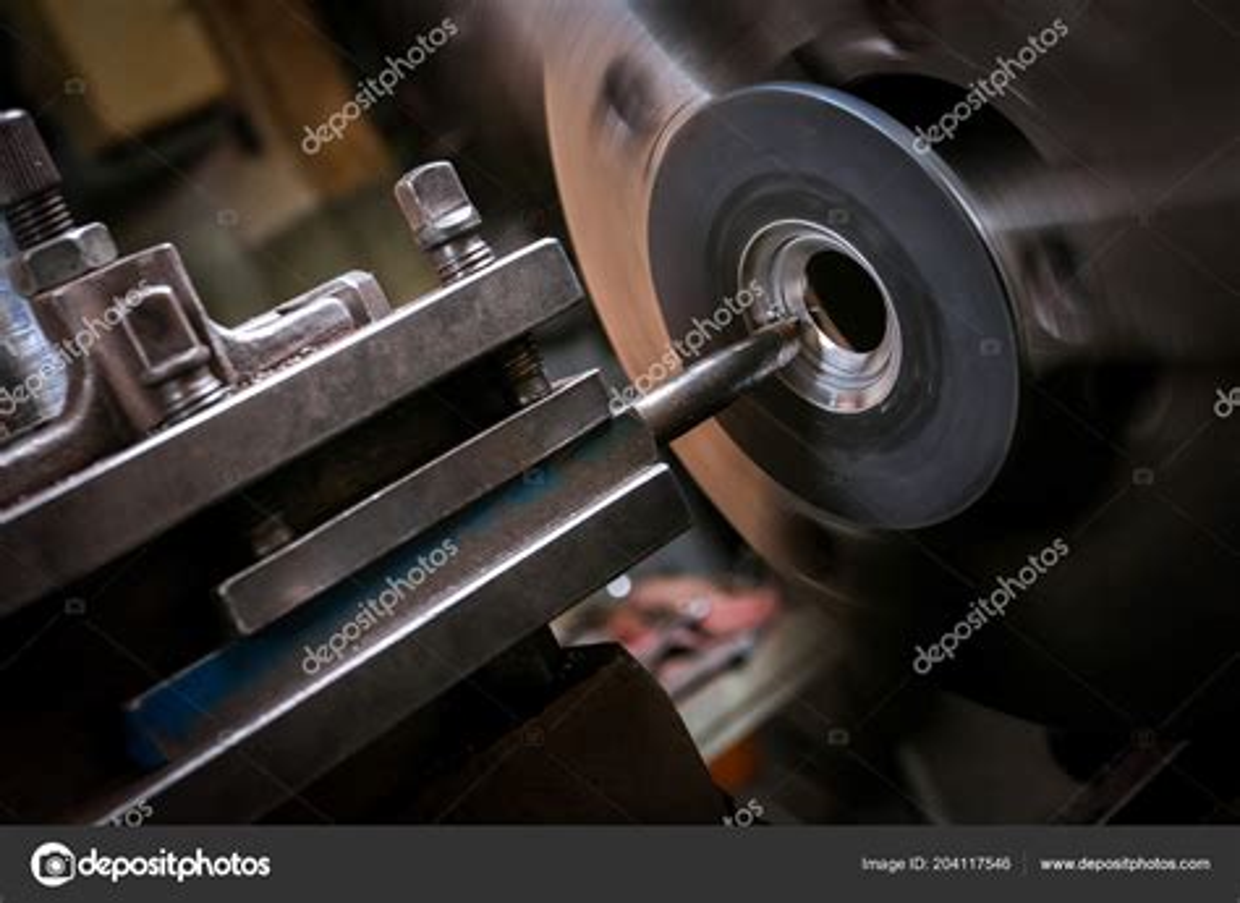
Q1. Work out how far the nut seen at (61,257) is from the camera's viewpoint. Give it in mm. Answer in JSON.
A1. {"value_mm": 538}

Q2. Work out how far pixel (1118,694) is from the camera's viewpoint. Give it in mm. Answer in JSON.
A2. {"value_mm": 627}

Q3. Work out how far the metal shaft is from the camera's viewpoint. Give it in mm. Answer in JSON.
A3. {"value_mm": 622}

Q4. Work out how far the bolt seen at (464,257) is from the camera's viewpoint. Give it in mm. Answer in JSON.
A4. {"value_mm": 572}

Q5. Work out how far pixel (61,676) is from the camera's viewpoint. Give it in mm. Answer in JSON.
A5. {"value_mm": 533}

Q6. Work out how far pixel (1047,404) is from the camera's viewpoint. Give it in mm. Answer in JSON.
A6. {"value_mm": 581}

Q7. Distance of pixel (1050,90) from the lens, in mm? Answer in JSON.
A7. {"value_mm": 549}

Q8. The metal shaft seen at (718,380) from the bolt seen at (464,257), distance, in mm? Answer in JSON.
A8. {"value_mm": 92}

